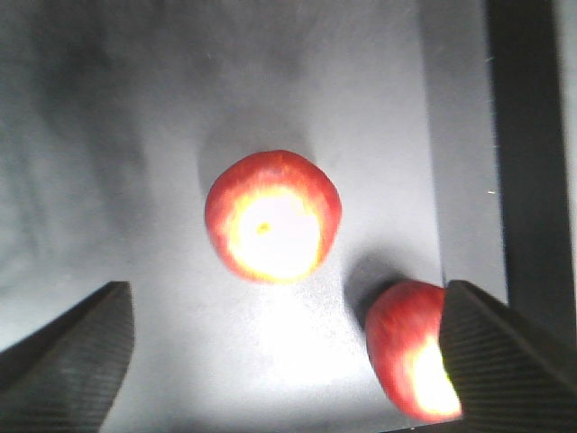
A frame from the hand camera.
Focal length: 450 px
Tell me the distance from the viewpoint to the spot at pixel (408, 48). Around 11.4 inches.
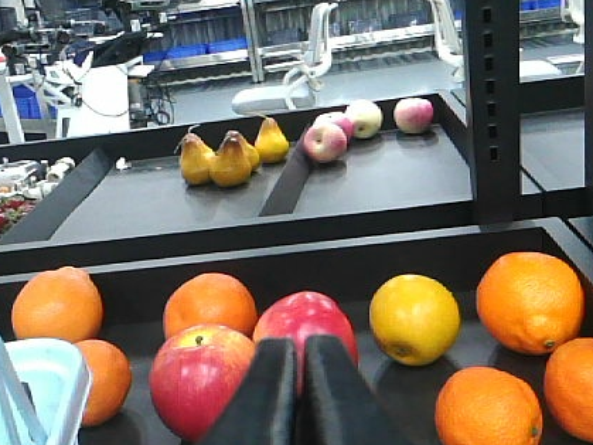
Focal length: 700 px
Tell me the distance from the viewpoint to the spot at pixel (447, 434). Around 20.0 inches.
